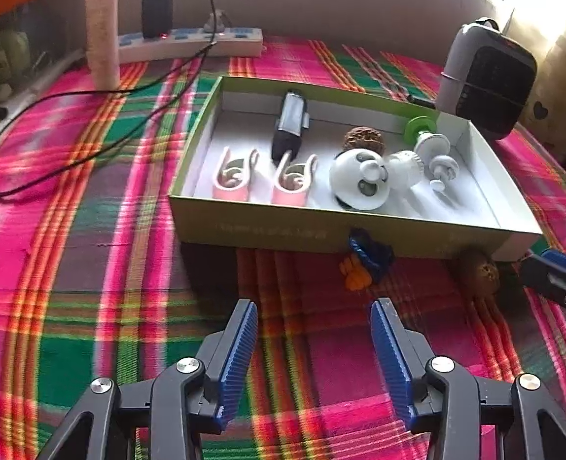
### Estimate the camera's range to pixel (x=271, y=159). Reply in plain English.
The camera sees pixel (x=271, y=159) at a depth of 214 millimetres.

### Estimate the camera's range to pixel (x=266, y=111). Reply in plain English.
The camera sees pixel (x=266, y=111) at a depth of 249 millimetres.

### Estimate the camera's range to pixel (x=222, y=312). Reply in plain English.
The camera sees pixel (x=222, y=312) at a depth of 141 millimetres.

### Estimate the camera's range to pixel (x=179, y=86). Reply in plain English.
The camera sees pixel (x=179, y=86) at a depth of 286 millimetres.

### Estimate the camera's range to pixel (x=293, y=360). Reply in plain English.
The camera sees pixel (x=293, y=360) at a depth of 130 millimetres.

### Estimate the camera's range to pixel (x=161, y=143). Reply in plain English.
The camera sees pixel (x=161, y=143) at a depth of 217 millimetres.

